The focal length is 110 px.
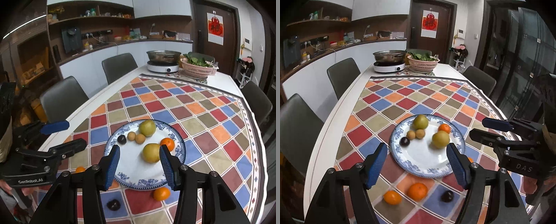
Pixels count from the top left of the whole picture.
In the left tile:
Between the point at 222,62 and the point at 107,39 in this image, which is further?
the point at 222,62

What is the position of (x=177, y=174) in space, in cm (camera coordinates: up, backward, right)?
(-4.4, -7.1, 3.0)

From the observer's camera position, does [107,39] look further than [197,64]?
Yes

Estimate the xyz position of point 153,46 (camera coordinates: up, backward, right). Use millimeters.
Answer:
(1318, -1593, 258)

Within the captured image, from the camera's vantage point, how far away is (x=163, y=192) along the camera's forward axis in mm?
174

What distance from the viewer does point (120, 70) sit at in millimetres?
872

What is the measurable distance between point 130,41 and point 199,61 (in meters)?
1.202

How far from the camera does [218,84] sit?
0.562m

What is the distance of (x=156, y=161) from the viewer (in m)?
0.229

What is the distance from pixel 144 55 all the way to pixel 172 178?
6.906ft

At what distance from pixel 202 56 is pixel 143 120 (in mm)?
1225

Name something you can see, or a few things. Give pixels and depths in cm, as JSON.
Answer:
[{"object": "blue-and-white plate", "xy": [134, 179], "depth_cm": 21.8}]

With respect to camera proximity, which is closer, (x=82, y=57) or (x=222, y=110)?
(x=222, y=110)

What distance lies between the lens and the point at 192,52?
101.6 centimetres

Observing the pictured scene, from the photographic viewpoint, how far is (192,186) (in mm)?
54

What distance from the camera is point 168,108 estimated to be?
1.335 feet

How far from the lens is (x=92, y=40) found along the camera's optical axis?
113.8cm

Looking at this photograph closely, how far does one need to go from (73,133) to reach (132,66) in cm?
84.6
